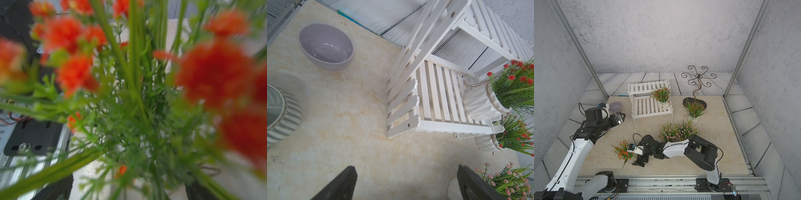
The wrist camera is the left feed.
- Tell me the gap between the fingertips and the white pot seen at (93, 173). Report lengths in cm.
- That's about 8.0 cm.
